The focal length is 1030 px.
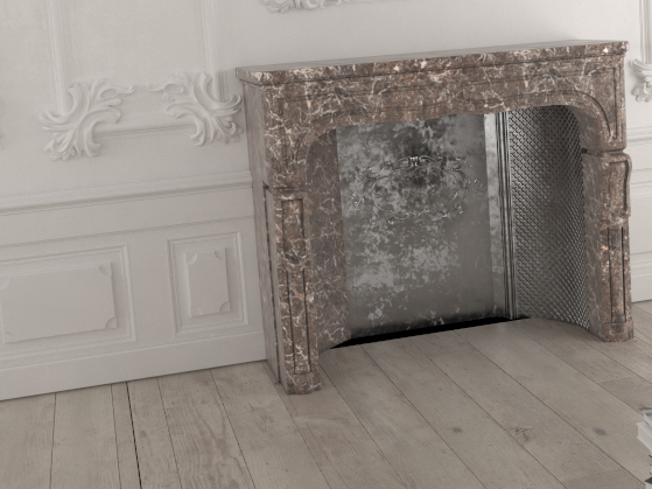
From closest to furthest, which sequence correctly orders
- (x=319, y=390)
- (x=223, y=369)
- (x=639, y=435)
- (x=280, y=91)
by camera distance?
(x=639, y=435), (x=280, y=91), (x=319, y=390), (x=223, y=369)

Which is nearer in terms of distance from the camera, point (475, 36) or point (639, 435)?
point (639, 435)

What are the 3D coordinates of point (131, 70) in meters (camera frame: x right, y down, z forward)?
(-0.77, -0.69, 4.08)

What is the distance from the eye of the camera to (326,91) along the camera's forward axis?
12.5 feet

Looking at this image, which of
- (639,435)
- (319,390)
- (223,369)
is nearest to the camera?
(639,435)

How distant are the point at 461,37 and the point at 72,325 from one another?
2.00 m

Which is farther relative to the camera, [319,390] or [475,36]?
[475,36]

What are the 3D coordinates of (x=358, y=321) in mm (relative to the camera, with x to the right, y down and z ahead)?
(146, 338, 4633)

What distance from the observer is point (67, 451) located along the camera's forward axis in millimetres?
3691

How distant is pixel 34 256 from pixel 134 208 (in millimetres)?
428

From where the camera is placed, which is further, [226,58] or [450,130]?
[450,130]

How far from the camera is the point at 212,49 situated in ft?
13.5

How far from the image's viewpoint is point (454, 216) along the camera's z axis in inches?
183

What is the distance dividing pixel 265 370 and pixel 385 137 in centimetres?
112

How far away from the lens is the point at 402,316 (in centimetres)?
468

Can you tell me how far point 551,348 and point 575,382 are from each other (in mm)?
393

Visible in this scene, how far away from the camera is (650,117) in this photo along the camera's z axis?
4651 mm

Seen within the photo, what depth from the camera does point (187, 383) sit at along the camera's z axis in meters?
4.25

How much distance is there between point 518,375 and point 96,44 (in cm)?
209

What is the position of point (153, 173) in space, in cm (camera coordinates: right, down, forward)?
(-70, -29, 419)

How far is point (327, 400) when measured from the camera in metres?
3.94

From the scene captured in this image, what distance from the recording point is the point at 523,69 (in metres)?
3.97

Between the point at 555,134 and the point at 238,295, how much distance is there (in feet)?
5.01
